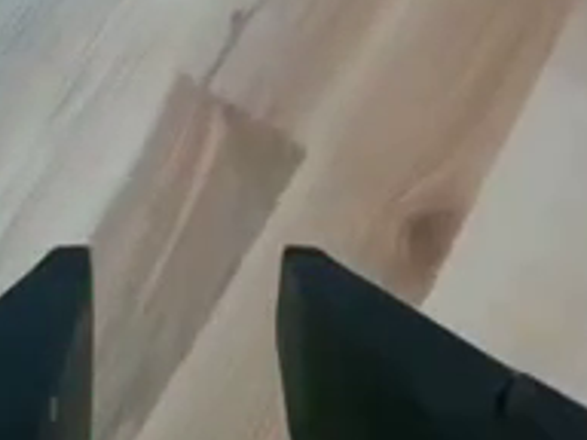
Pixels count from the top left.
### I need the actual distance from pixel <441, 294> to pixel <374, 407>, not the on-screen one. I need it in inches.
7.1 in.

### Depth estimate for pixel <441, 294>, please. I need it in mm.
262 mm.

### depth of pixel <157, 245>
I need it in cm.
24.7 cm.

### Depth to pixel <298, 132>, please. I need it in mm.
267 mm.

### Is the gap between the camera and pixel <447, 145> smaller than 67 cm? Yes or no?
Yes.

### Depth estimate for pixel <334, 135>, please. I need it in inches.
10.6 in.

